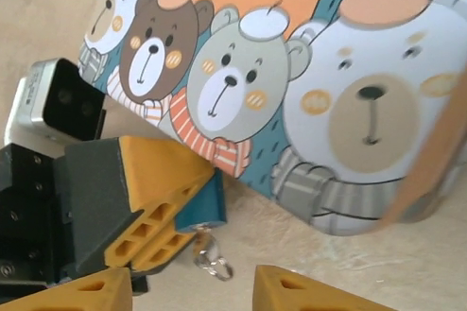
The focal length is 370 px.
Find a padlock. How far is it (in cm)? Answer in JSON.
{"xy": [210, 199], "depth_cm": 15.6}
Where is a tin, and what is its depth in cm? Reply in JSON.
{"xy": [316, 86], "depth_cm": 10.1}
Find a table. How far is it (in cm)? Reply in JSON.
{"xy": [364, 275], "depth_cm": 16.0}
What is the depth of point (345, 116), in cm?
9.6
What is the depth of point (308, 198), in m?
0.104
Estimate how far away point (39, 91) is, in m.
0.200
